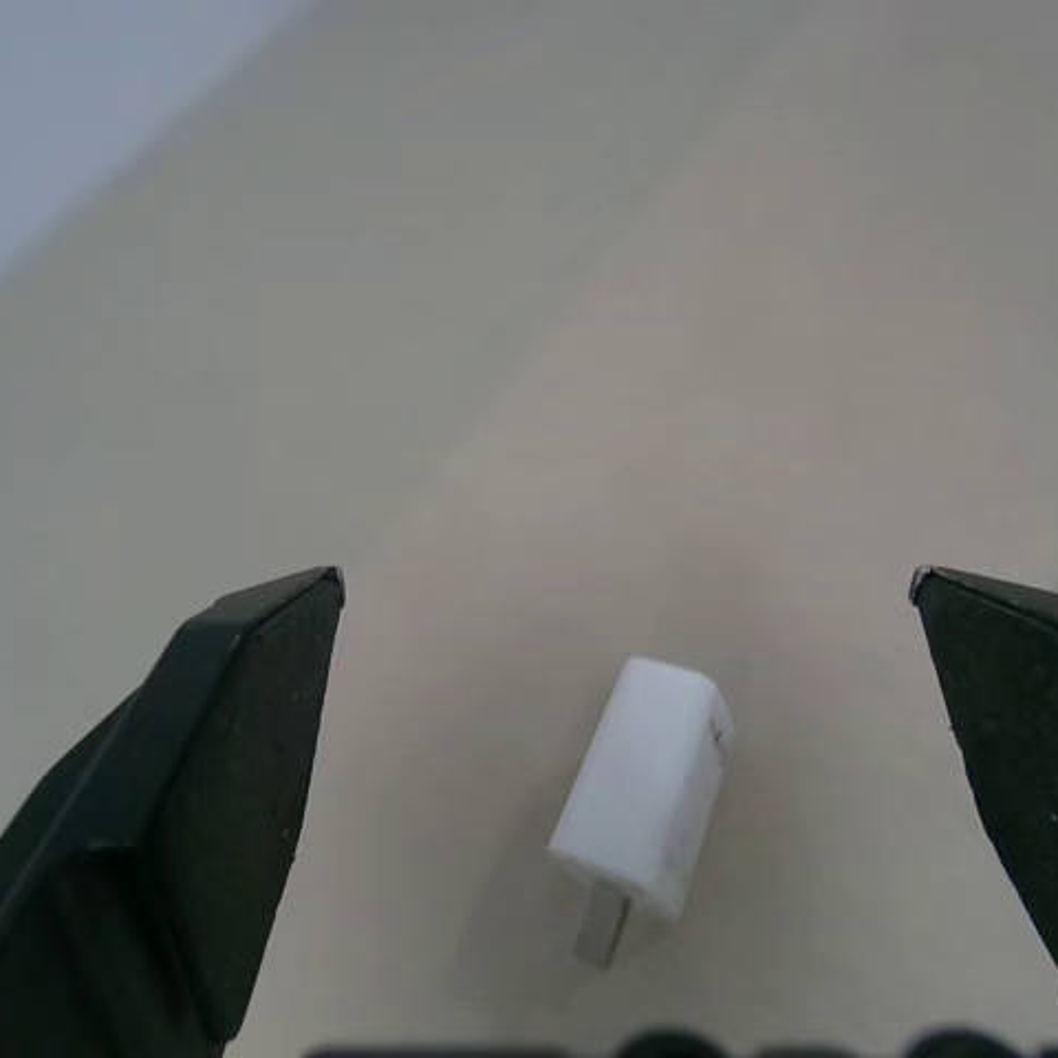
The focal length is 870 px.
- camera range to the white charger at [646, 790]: 0.173 m
